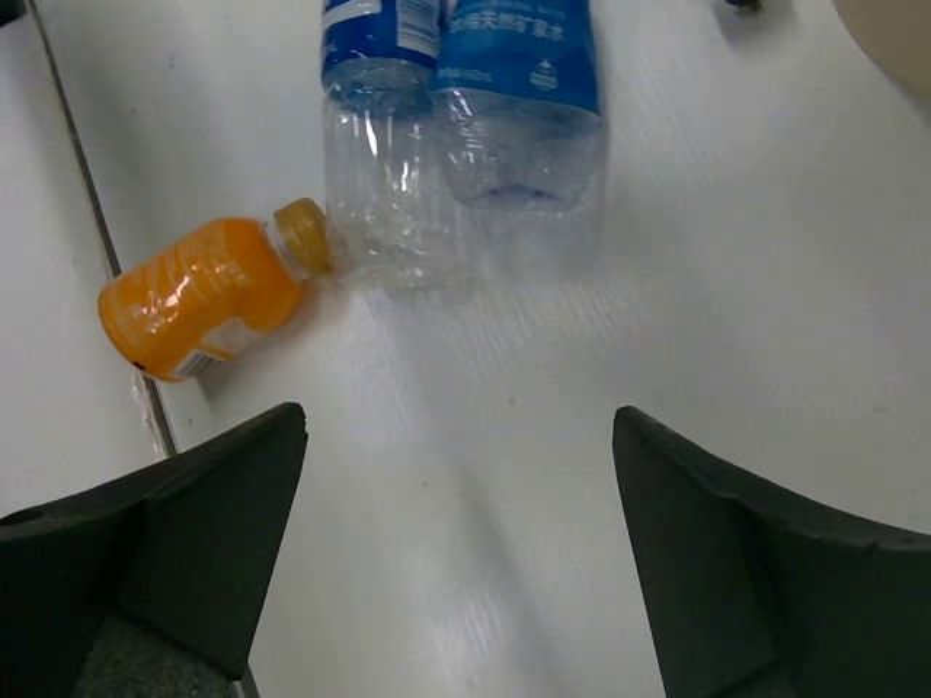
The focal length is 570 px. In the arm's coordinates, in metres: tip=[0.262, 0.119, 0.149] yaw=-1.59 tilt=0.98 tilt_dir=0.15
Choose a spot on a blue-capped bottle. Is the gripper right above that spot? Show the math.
Blue-capped bottle: pixel (515, 83)
Where the gripper would land: (533, 409)
Error right in the picture ~ -0.001 m
Error up in the picture ~ 0.141 m
Picture right, in the arm's axes = (cos(yaw), sin(yaw)) = (cos(-1.59), sin(-1.59)) = (-0.019, -1.000)
Picture up, in the arm's axes = (-sin(yaw), cos(yaw)) = (1.000, -0.019)
Move = error right * picture right + error up * picture up = -0.001 * (-0.019, -1.000) + 0.141 * (1.000, -0.019) = (0.141, -0.002) m
Target = tip + move = (0.262, 0.119) + (0.141, -0.002) = (0.403, 0.117) m
Distance to move = sqrt(0.141**2 + (-0.002)**2) = 0.141 m
Lined up (within 0.02 m)? 0.141 >= 0.02, so no
